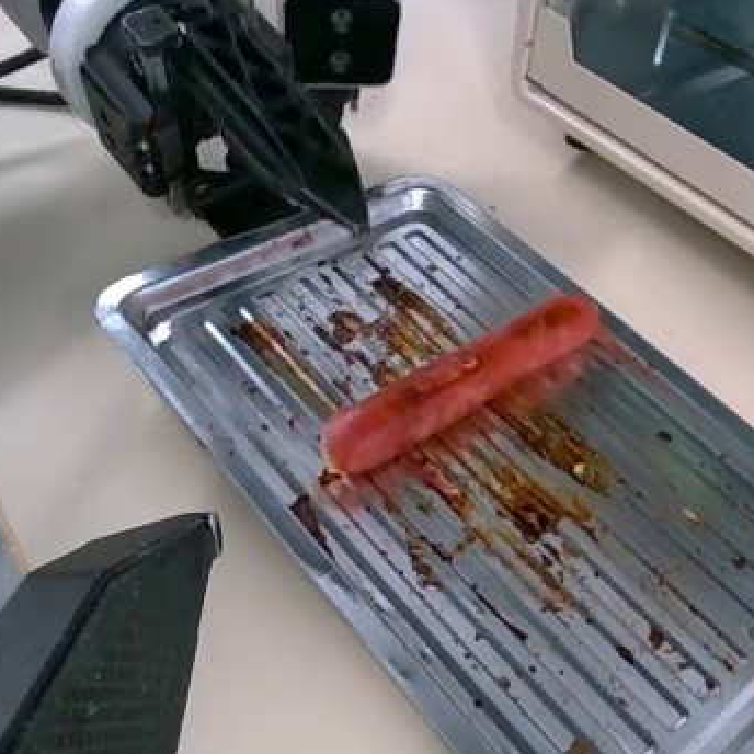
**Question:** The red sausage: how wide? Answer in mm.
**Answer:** 20

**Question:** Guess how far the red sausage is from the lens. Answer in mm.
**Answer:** 260

